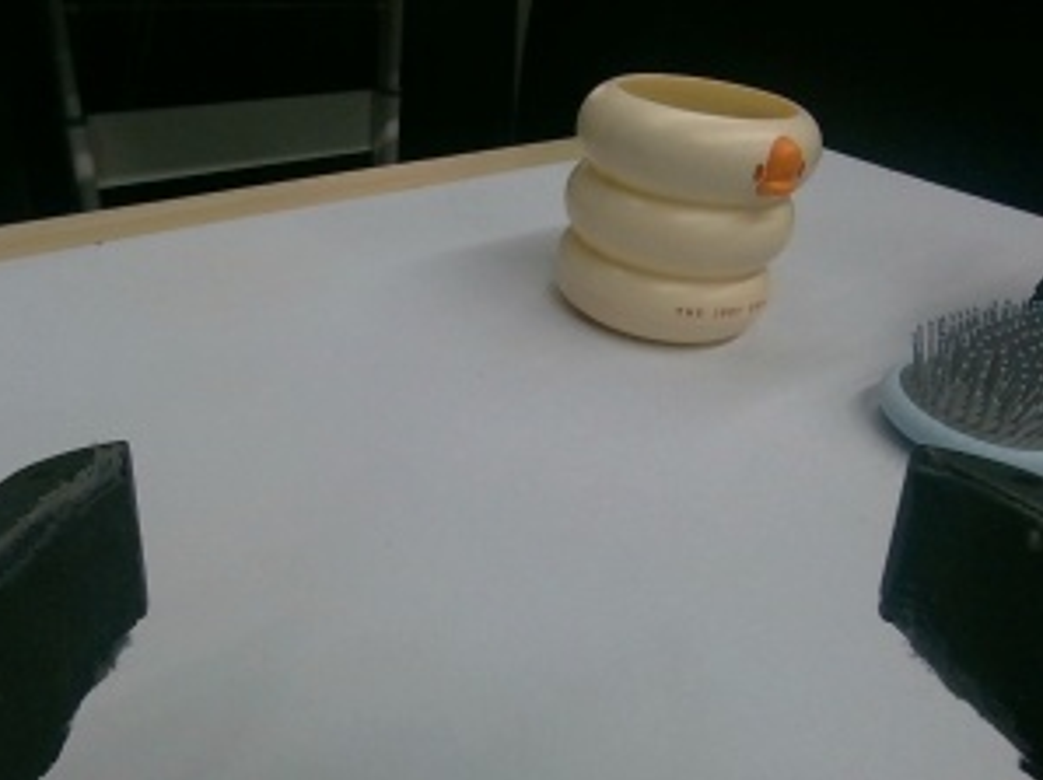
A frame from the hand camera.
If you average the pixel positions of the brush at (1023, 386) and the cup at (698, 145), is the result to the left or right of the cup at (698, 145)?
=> Right
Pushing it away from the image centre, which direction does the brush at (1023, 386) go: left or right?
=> Right
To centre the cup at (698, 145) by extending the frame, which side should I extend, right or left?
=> Right
